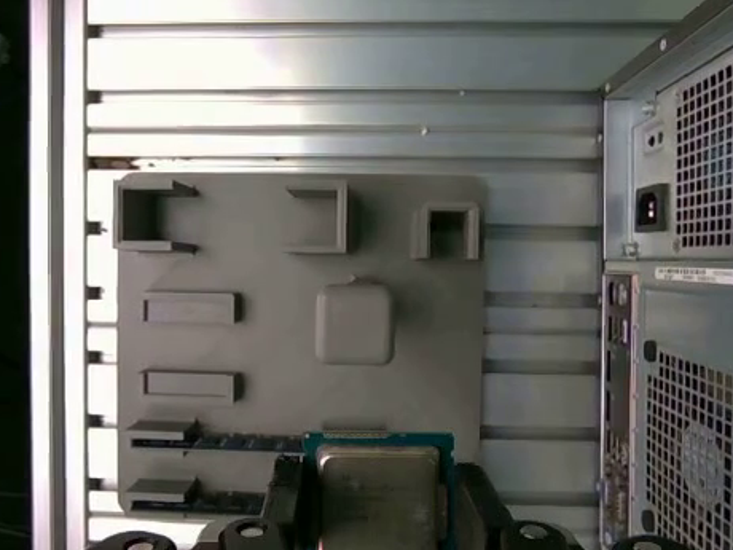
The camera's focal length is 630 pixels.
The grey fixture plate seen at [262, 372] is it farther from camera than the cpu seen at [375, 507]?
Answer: yep
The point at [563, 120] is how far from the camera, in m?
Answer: 0.370 m
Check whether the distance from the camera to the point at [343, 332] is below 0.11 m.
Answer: nope
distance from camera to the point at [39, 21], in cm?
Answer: 37.9 cm
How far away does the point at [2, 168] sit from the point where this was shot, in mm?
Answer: 1193 mm
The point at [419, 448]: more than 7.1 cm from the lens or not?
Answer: yep
